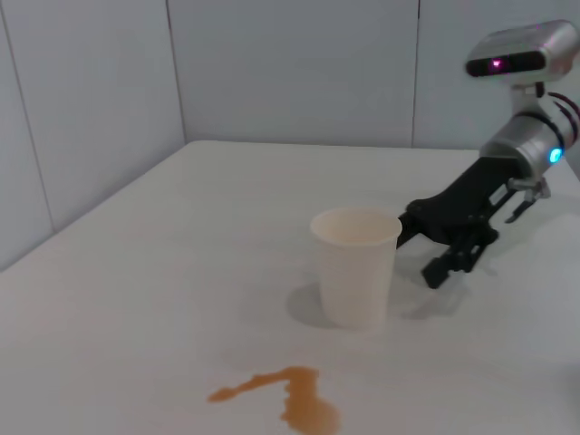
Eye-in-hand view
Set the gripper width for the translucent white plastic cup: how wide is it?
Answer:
About 6 centimeters.
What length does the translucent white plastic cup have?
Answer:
About 10 centimeters.
